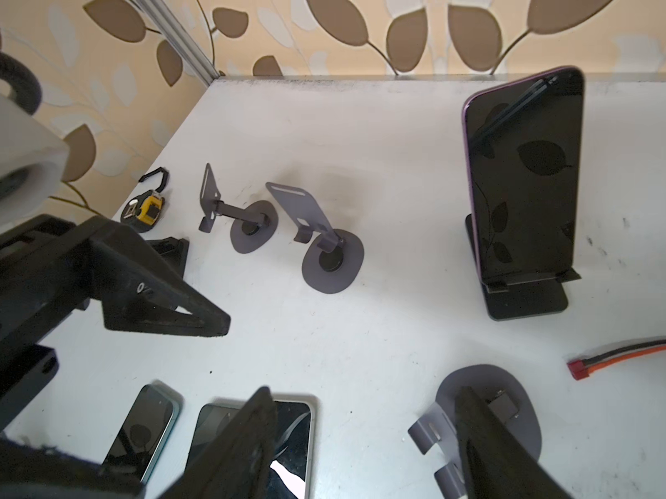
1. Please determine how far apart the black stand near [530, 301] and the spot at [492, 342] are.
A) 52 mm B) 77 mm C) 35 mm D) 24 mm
A
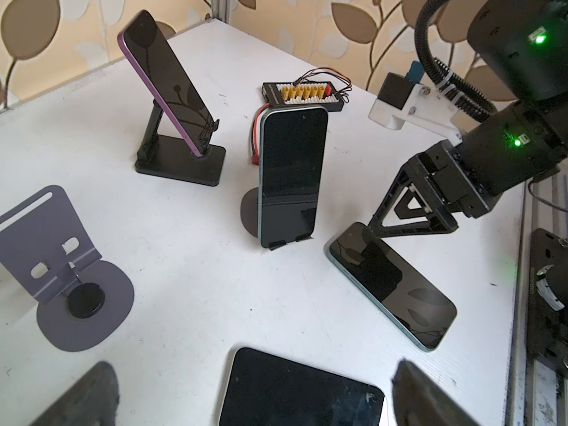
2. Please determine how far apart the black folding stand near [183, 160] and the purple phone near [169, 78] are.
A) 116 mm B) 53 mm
A
